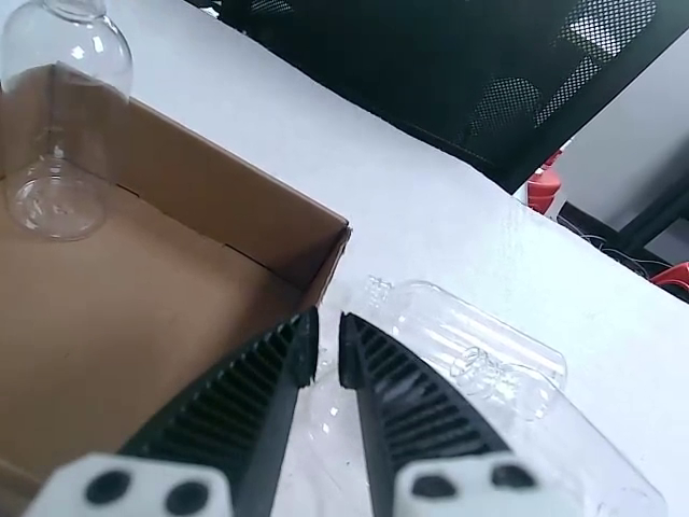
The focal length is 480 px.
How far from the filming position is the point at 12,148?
0.721 ft

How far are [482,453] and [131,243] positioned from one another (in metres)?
0.20

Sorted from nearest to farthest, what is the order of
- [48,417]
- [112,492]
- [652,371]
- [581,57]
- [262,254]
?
[112,492] < [48,417] < [262,254] < [652,371] < [581,57]

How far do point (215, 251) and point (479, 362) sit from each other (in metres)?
0.17

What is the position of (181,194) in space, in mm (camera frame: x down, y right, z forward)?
(-33, -88, 246)

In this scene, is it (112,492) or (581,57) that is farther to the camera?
(581,57)

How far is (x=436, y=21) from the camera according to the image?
0.51 meters

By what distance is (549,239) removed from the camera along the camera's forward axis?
16.70 inches

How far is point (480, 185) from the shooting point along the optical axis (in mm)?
433

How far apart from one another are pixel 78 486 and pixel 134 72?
309mm

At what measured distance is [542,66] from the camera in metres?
0.51

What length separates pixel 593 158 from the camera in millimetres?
2173

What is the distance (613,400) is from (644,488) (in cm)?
5.6

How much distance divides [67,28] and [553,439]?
1.006ft

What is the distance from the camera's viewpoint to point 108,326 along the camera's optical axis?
0.21 meters

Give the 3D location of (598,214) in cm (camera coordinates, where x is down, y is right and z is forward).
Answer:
(-21.2, 116.0, 233.4)

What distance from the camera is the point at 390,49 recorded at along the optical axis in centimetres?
54.7

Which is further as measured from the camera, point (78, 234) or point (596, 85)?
point (596, 85)

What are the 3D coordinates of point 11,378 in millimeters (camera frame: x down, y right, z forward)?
(44, -127, 179)

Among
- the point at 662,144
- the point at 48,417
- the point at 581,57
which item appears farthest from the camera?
the point at 662,144

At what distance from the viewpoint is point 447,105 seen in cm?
56.9

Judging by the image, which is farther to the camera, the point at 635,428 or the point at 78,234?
the point at 635,428

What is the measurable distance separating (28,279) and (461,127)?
0.49 m
